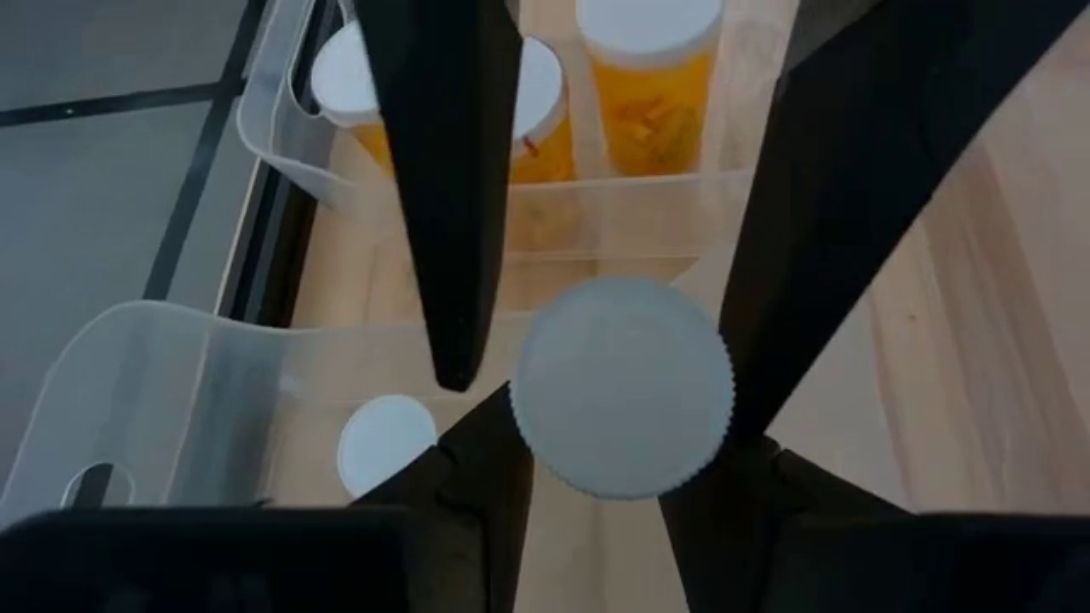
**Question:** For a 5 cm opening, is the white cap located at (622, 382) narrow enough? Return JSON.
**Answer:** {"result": true}

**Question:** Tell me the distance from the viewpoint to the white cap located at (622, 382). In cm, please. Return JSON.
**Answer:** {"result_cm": 6.5}

